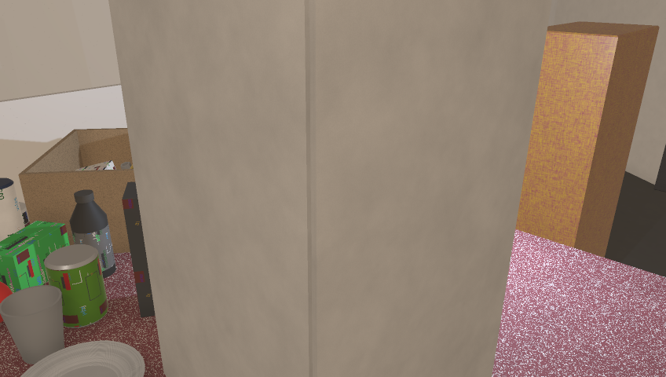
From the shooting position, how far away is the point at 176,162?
19.33 inches

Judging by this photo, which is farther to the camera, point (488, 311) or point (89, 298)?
point (89, 298)

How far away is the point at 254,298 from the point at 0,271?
0.623 meters

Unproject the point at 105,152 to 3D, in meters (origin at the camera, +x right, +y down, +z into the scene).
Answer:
(-0.539, -0.085, 1.213)

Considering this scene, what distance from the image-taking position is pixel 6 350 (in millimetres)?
736

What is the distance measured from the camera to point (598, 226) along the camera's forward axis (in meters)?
1.791

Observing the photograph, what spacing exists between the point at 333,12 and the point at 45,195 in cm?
82.8

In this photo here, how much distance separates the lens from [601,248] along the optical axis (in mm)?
1933

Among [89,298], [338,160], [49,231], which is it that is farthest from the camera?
[49,231]

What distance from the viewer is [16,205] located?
40.41 inches

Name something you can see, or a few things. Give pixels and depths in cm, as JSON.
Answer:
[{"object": "cup", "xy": [38, 327], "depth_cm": 68.4}, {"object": "can", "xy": [78, 283], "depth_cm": 75.5}, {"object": "box", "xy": [30, 254], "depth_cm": 85.7}, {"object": "bottle", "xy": [93, 229], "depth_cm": 87.5}]

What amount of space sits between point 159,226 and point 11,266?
0.428 m

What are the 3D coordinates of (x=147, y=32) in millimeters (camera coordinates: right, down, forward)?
(-170, -142, 467)

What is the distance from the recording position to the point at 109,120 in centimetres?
146.0

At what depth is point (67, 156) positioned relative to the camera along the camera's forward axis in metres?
1.126

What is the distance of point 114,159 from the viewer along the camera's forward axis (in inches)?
48.08

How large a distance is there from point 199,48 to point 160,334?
41.6 centimetres

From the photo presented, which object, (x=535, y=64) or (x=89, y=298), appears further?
(x=89, y=298)
